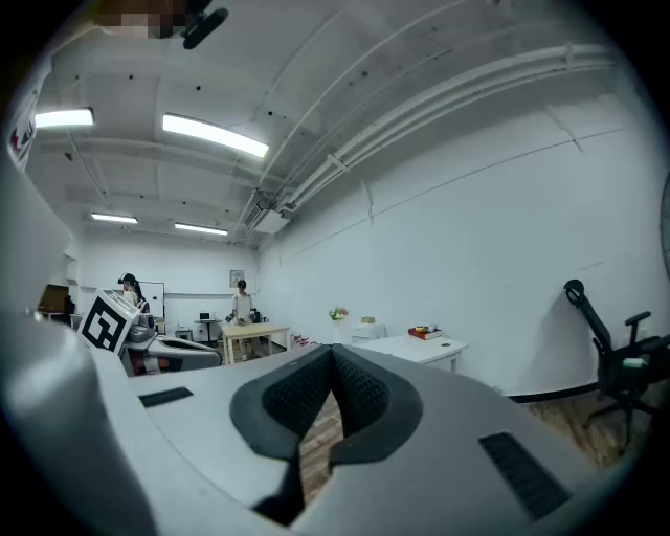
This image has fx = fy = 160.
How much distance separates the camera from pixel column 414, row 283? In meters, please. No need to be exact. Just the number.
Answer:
1.57
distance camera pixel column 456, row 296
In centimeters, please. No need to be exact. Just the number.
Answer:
125
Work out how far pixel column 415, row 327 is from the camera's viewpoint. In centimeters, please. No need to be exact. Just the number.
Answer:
151
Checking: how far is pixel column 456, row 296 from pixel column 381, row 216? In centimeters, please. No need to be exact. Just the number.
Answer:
126
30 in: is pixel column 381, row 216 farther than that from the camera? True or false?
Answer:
True.
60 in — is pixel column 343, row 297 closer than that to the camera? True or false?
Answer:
False.
